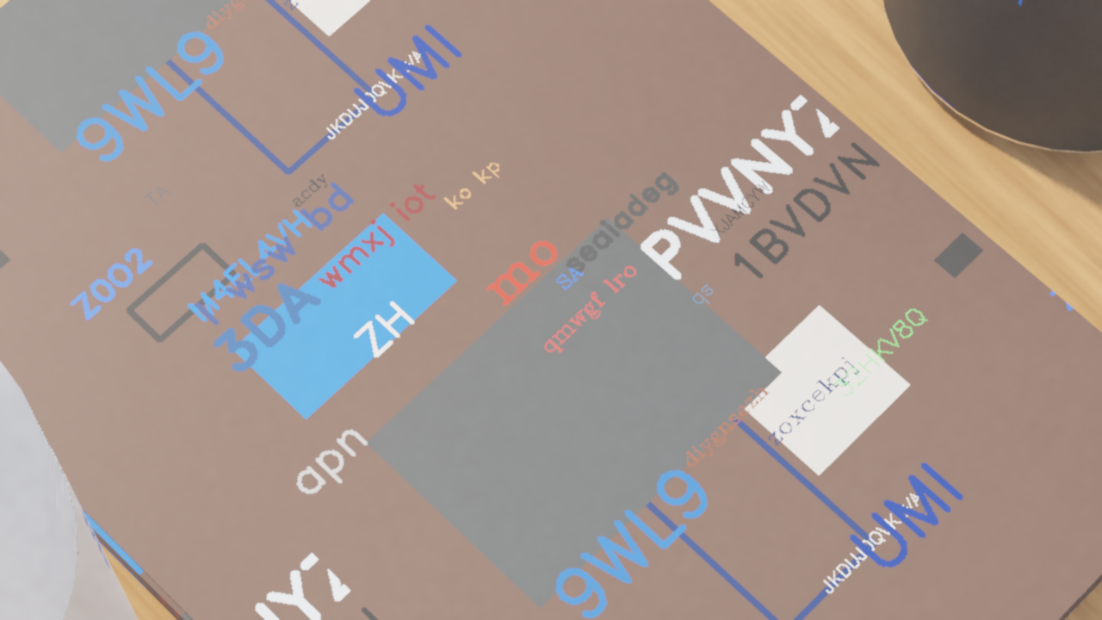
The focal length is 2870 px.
### Depth to the point at column 516, row 296, please.
525 mm

### Along the viewing direction, how far away is the point at column 950, row 308?
523 mm

### how far away is the point at column 261, row 2 from the camera in this shot
550 mm

